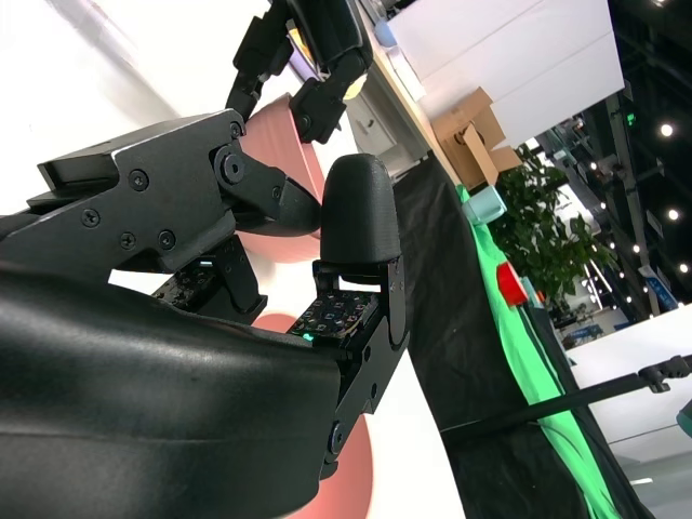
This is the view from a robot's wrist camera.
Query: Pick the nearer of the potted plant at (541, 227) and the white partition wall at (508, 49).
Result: The white partition wall.
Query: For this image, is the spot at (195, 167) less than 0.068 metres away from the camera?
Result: No.
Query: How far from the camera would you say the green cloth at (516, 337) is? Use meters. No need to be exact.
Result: 0.9 metres, roughly.
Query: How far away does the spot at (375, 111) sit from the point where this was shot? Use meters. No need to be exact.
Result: About 1.9 metres from the camera.
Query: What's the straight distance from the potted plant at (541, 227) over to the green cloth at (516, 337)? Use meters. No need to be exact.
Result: Just about 2.8 metres.
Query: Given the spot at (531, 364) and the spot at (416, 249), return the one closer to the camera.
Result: That would be the spot at (531, 364).
